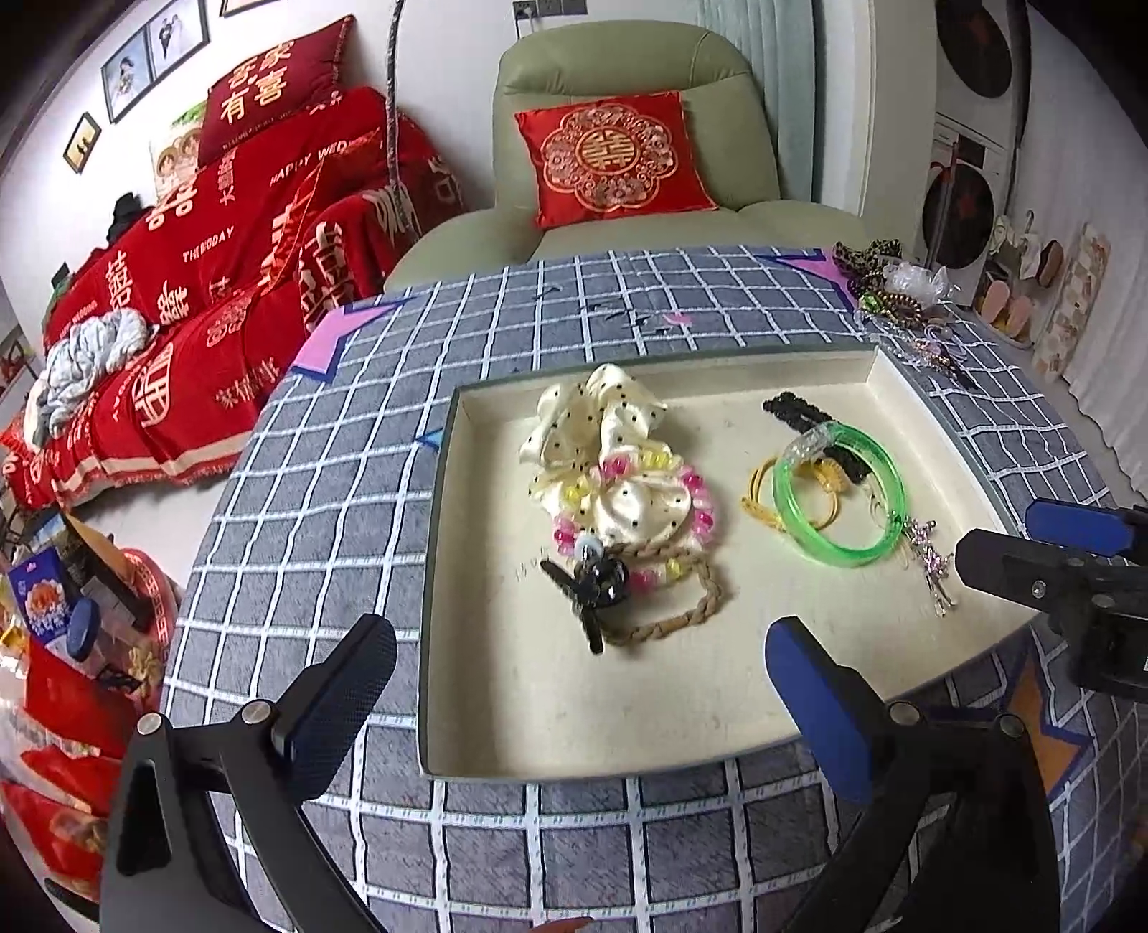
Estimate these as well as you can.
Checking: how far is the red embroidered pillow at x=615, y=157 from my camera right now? 0.789 meters
